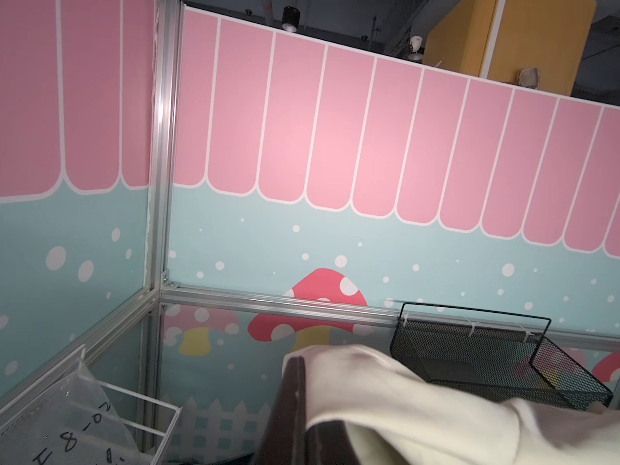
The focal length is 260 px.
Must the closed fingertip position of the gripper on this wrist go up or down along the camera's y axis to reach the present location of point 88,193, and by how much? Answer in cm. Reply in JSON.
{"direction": "up", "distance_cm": 9.8}

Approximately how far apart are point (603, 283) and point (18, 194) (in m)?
1.105

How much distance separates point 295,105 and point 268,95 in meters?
0.055

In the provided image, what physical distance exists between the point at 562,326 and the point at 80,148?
104.8 cm

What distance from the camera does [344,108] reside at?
20.87 inches

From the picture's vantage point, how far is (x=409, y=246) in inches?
24.09

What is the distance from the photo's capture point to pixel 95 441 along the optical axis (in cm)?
27.6

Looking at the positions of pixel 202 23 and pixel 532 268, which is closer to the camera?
pixel 202 23

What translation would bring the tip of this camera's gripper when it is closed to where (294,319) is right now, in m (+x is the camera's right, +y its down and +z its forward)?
(-0.035, 0.141, 0.515)

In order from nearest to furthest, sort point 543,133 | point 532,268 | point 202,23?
point 202,23 < point 543,133 < point 532,268

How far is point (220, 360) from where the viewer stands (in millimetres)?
608

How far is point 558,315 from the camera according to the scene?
67.2 centimetres

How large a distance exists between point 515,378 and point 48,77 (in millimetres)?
925

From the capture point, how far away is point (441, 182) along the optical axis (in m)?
0.590

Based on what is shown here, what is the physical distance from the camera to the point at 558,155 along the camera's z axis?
0.599 metres

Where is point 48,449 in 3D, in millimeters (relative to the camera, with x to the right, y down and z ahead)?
(-254, 197, 251)

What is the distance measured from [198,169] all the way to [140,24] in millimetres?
228

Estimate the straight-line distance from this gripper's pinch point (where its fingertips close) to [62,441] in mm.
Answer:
331

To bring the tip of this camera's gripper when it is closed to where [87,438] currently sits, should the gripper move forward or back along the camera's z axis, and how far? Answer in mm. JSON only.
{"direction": "forward", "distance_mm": 177}

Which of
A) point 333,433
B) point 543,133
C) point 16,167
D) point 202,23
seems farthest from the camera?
point 543,133

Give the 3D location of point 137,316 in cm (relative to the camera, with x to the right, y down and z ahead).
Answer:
(-30.5, 13.8, 45.4)

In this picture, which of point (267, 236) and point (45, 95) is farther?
point (267, 236)

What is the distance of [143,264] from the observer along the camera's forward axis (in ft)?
1.653

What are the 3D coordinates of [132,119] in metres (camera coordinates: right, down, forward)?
(-0.290, -0.173, 0.413)

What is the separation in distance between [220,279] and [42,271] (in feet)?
1.006

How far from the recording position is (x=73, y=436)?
0.874 feet
